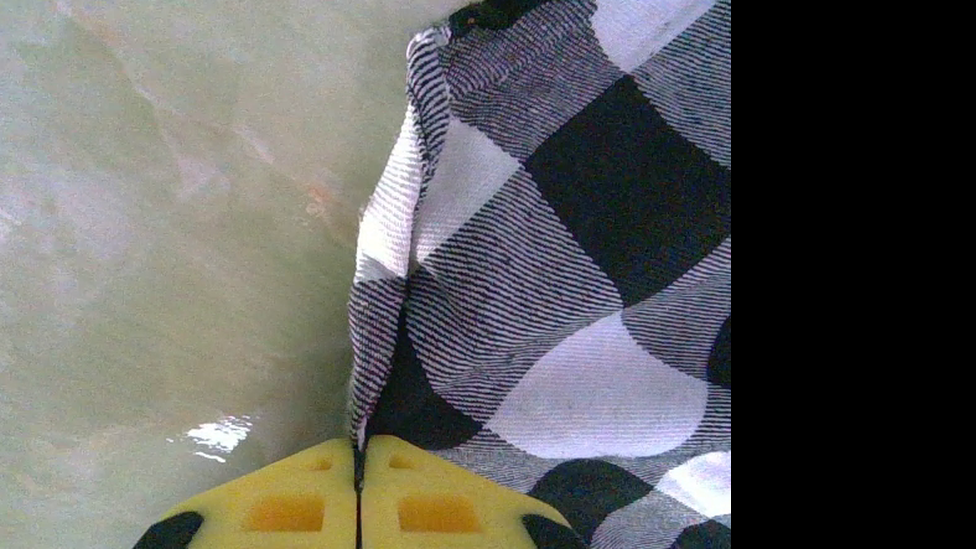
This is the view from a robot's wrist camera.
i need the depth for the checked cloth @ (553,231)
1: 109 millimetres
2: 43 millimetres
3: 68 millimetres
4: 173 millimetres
1
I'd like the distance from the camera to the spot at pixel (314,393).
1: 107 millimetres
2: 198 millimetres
1
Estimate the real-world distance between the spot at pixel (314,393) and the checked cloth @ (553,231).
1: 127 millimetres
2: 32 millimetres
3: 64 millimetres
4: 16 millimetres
3
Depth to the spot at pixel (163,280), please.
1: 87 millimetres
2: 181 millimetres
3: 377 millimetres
1
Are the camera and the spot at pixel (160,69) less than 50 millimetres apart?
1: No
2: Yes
1
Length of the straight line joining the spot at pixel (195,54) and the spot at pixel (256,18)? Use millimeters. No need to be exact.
12 millimetres
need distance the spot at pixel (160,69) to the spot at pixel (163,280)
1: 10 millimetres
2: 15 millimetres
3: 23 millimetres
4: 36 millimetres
4
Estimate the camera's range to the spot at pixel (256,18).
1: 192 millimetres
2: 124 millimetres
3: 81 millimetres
3
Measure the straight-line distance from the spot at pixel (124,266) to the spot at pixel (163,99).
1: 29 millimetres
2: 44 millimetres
1
